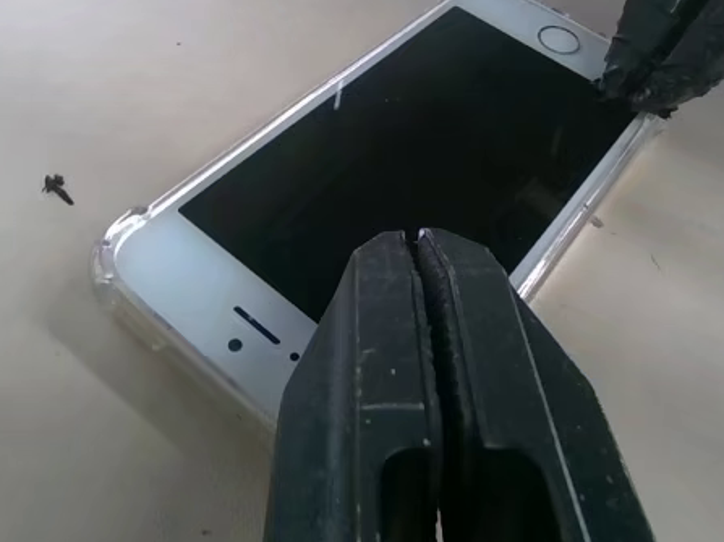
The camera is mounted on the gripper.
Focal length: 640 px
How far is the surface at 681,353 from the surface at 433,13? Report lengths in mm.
97 mm

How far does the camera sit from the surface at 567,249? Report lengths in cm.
12.3 cm

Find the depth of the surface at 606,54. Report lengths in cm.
15.0 cm

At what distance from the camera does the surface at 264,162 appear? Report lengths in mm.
123 mm

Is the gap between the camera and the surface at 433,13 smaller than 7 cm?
nope

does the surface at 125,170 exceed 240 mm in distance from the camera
nope

